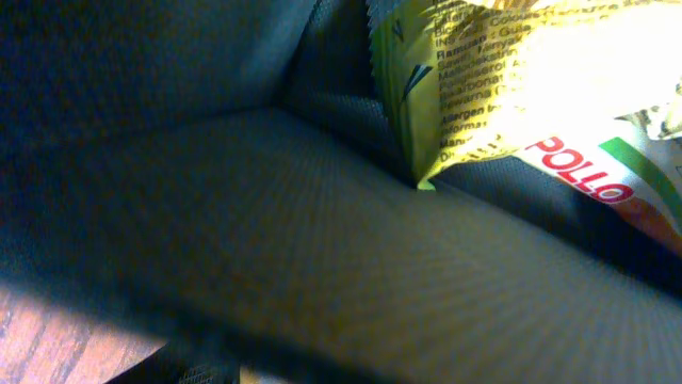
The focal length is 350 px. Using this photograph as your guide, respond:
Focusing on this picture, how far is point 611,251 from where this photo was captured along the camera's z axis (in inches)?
3.43

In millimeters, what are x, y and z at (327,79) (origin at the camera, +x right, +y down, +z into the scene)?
(-4, -26, 80)

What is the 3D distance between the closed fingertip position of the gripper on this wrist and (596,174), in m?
0.07

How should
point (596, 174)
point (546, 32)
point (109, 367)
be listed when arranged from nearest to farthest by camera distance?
point (546, 32)
point (596, 174)
point (109, 367)

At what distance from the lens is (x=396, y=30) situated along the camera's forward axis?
6.4cm

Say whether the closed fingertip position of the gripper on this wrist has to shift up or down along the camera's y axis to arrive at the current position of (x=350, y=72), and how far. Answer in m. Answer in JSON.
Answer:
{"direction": "up", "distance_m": 0.061}

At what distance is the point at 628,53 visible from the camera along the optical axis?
46 mm

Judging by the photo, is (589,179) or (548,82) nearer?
(548,82)

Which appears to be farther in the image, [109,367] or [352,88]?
[109,367]

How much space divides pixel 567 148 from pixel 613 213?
0.083 ft

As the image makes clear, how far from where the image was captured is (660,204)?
7.5cm

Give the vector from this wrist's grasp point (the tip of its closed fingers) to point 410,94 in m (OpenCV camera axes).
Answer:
(0.012, -0.050, -0.039)

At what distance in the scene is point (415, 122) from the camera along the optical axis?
0.06 m

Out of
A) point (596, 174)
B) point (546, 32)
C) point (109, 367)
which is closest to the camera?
point (546, 32)

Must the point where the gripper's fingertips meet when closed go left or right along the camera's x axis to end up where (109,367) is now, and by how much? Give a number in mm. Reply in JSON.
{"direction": "left", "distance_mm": 72}

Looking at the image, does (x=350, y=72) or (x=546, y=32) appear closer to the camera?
(x=546, y=32)

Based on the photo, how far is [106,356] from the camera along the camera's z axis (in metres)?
0.10

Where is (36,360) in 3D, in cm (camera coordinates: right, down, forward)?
(-9.4, 5.1, 10.5)

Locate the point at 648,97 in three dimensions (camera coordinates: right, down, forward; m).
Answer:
(0.045, -0.014, 0.051)

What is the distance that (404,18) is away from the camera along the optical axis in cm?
6.2

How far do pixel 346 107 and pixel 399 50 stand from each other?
0.86 inches

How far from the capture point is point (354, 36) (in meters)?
0.08

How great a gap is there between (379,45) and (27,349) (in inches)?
5.25

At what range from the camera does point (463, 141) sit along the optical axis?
0.05 meters

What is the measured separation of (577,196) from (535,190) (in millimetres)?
11

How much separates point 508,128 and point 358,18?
4.6cm
